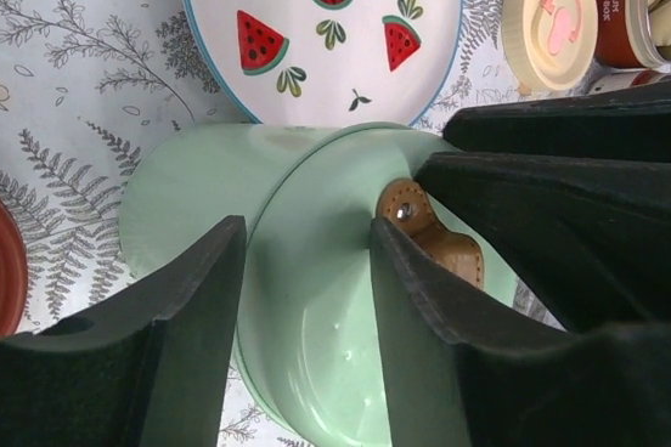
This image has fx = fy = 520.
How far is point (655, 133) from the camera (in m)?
0.136
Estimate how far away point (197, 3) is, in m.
0.265
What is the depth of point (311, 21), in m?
0.312
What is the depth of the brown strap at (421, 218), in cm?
15.1
